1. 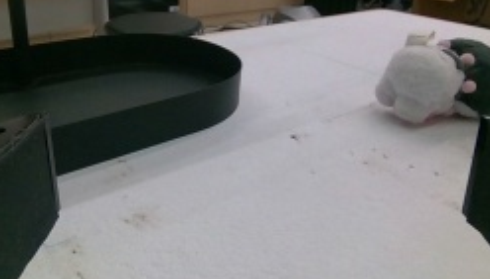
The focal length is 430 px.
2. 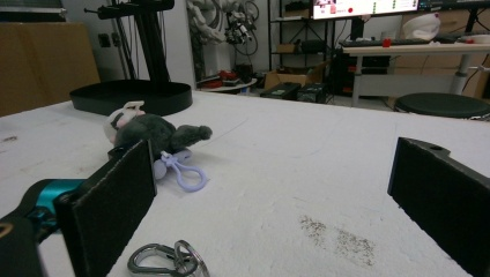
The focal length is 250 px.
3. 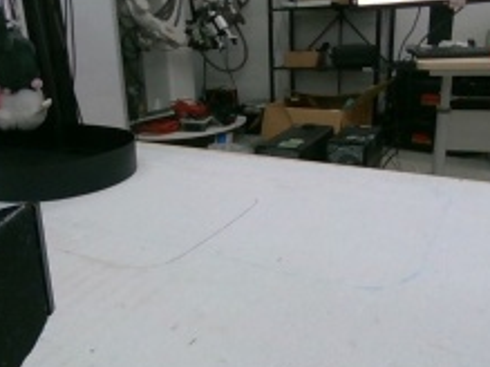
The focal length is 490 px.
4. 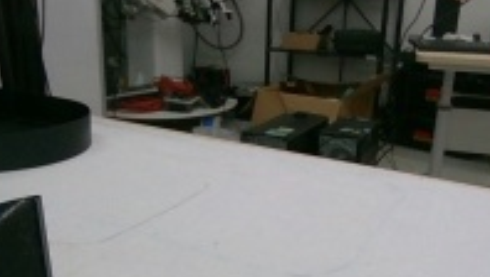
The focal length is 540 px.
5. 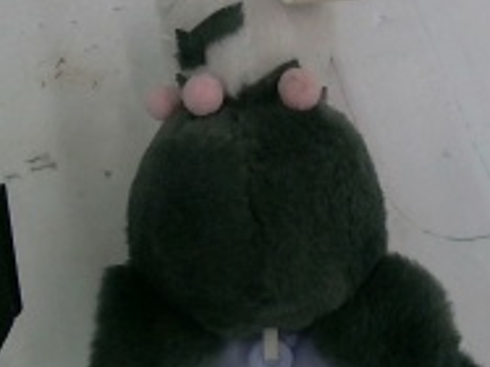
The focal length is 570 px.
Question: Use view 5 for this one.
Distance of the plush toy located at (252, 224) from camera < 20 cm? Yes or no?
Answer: yes

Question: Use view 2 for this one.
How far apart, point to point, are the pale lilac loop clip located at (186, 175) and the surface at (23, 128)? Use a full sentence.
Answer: Between the pale lilac loop clip located at (186, 175) and the surface at (23, 128), the distance is 36 cm.

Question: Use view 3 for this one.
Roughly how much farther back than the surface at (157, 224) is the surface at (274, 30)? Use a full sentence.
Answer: The depth of the surface at (274, 30) exceeds that of the surface at (157, 224) by 302 cm.

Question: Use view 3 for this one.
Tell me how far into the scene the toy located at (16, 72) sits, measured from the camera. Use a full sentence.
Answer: Measured from the camera, the toy located at (16, 72) is 50 cm away.

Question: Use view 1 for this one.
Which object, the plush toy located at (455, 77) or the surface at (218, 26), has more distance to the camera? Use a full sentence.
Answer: Of the plush toy located at (455, 77) and the surface at (218, 26), the camera is farther from the surface at (218, 26).

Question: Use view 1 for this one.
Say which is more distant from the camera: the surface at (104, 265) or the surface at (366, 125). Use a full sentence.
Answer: Between the surface at (366, 125) and the surface at (104, 265), the one that lies farther from the camera is the surface at (366, 125).

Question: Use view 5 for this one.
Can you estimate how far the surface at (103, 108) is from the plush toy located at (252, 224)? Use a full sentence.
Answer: The distance of the plush toy located at (252, 224) from the surface at (103, 108) is about 8 cm.

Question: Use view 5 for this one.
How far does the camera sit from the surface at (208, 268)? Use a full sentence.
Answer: Along the camera's viewing axis, the surface at (208, 268) is 12 cm out.

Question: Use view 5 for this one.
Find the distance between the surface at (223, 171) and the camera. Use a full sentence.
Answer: The photo places the surface at (223, 171) at a depth of 12 cm.

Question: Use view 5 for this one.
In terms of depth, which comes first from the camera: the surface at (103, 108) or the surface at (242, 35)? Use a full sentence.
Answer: Of the surface at (103, 108) and the surface at (242, 35), the one in front from the camera's view is the surface at (242, 35).

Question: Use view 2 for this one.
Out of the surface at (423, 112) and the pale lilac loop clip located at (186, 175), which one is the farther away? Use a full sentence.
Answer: For the surface at (423, 112) versus the pale lilac loop clip located at (186, 175), the deeper object is the surface at (423, 112).

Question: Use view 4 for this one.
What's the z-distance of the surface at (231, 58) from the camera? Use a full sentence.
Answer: From where the picture was taken, the surface at (231, 58) is about 365 cm away.

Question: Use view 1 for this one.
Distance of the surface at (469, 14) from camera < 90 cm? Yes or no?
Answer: no

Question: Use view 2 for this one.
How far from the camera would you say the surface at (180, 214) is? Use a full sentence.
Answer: Relative to the camera, the surface at (180, 214) sits at a depth of 20 cm.

